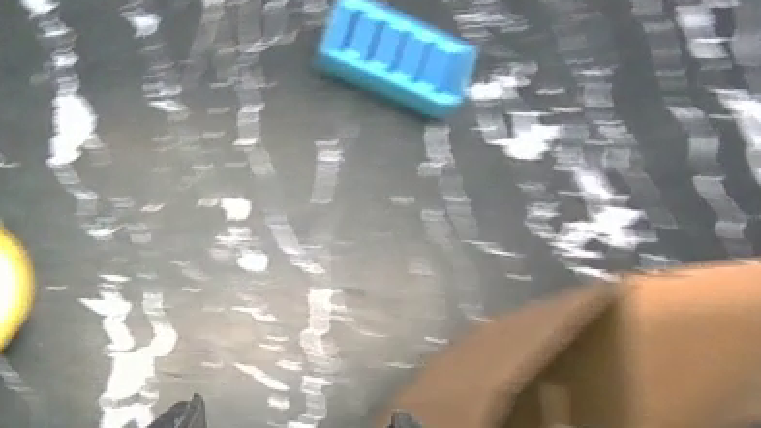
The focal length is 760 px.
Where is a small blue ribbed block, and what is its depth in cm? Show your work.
Location: (380, 51)
Endpoints: (328, 27), (465, 87)
Size in the image = √((465 - 328)² + (87 - 27)²) = 150 px
Actual size ≈ 6.4 cm
Depth = focal length × actual size / size in the image = 760 × 6.4 / 150 = 32.4 cm
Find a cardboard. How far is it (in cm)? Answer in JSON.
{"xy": [682, 357], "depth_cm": 23.0}
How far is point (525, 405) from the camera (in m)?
0.282
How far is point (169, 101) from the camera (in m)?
0.298
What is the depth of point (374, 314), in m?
0.304
